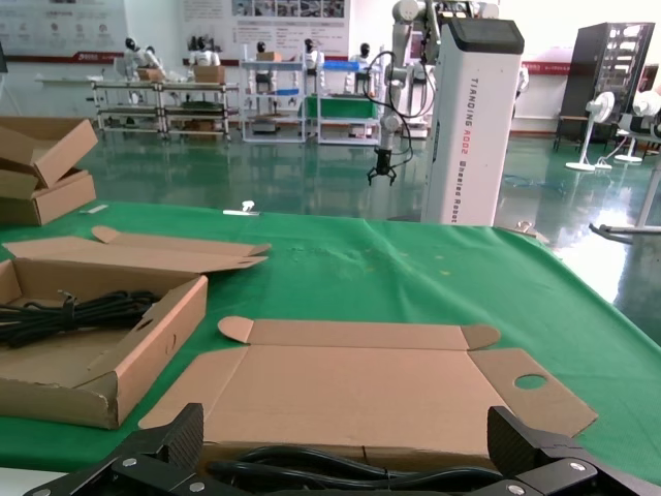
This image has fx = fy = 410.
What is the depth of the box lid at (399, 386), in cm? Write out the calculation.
Physical size ~ 33.5 cm
Edge pixels: (180, 376), (577, 395)
Apparent size = sqrt((577 - 180)**2 + (395 - 376)**2) = 397 px
Distance = focal length * physical size / apparent size = 410 * 33.5 / 397 = 34.6 cm
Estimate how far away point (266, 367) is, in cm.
36.1
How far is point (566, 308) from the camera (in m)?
0.51
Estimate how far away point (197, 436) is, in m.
0.14
